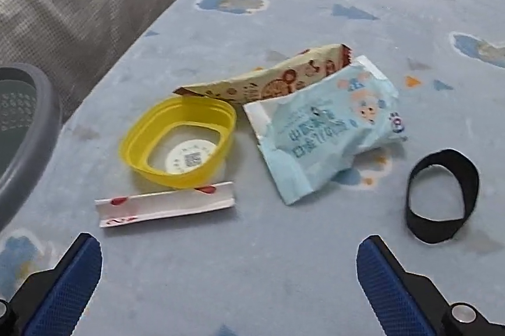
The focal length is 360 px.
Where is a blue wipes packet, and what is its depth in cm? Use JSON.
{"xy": [311, 132], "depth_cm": 21.0}
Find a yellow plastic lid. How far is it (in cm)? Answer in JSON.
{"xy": [201, 113], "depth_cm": 25.2}
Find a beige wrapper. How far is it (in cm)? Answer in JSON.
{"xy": [305, 68], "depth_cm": 24.0}
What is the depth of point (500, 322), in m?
0.137
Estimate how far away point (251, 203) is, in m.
0.216
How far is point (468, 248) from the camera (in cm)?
17.2
